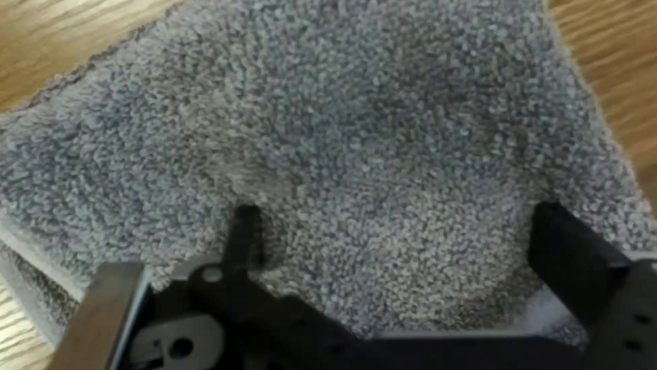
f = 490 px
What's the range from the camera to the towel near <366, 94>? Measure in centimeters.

15.3 cm

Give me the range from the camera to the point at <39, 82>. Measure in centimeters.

16.7 cm

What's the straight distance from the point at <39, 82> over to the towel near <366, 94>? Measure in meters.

0.112 m

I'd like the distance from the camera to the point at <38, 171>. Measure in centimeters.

15.5 cm

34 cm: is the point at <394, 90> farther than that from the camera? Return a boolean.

false

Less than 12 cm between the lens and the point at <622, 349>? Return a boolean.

true

